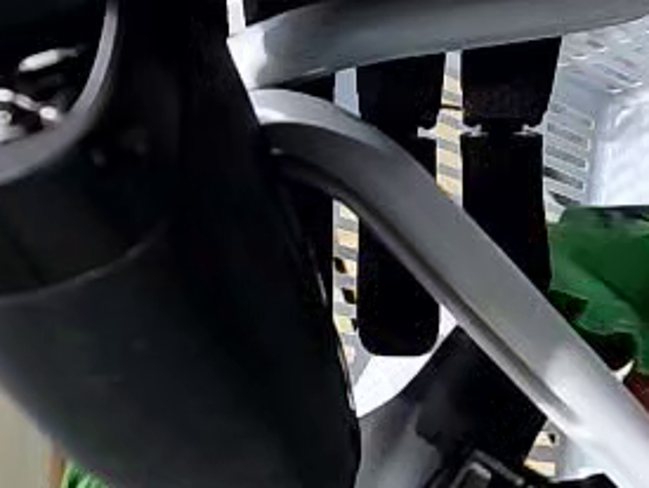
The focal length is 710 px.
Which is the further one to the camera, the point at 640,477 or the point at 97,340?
the point at 640,477

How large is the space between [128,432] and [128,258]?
0.068 ft

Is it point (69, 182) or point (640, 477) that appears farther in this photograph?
point (640, 477)

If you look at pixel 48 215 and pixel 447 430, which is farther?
pixel 447 430

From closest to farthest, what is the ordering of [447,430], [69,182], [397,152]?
[69,182] → [397,152] → [447,430]

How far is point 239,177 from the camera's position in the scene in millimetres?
61

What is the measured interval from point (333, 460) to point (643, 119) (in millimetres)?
413

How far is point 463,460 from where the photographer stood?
160mm

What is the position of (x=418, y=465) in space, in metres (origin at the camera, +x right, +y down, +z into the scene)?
(0.021, 0.050, 0.160)

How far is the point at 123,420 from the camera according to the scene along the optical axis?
0.065m

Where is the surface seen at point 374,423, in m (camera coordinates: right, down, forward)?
(0.012, 0.042, 0.169)

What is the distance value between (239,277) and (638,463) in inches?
2.77

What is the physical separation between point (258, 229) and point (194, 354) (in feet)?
0.039

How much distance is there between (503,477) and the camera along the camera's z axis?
16.0 cm

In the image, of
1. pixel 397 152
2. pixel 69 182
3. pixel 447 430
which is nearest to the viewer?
pixel 69 182

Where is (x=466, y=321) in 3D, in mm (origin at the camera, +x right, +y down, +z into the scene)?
(19, 10, 94)

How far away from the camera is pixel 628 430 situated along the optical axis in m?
0.099

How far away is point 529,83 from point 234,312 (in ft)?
0.267

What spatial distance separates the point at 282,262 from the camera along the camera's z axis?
6.6cm

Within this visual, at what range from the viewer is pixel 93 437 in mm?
66

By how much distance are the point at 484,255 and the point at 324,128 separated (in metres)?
0.027

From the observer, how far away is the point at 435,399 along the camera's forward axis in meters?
0.162

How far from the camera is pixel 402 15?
0.280 ft
